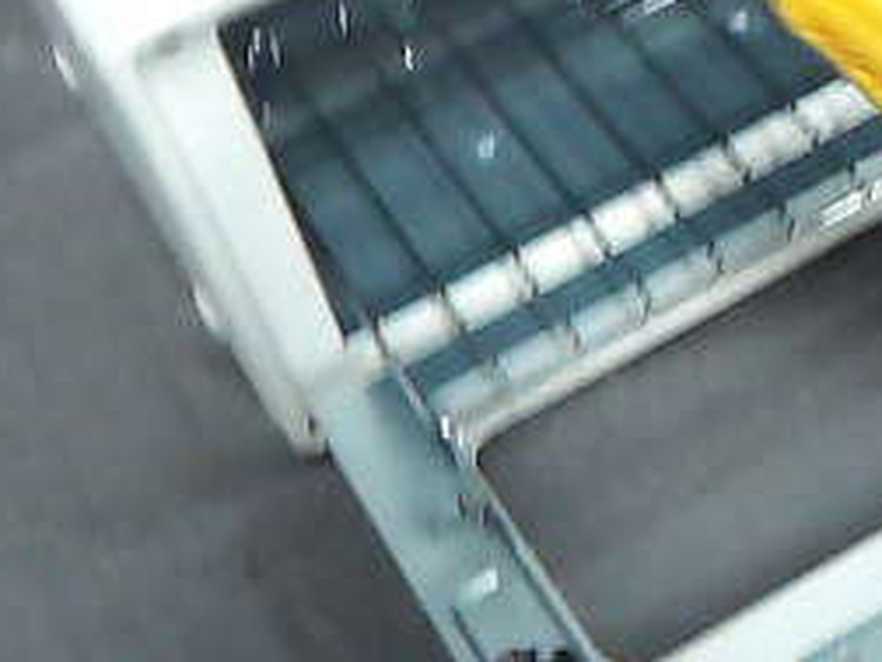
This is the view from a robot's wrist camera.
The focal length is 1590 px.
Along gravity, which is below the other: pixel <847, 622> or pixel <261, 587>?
pixel <261, 587>
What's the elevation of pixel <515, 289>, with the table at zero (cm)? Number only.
4.1
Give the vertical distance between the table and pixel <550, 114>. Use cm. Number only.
2.9
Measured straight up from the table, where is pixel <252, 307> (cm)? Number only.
9.0
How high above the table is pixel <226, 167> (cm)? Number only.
14.8
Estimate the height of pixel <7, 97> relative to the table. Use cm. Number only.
0.0
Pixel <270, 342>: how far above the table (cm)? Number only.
7.3
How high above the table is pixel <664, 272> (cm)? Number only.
3.2
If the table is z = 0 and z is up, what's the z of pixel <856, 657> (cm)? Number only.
4.7
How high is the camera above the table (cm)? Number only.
43.0
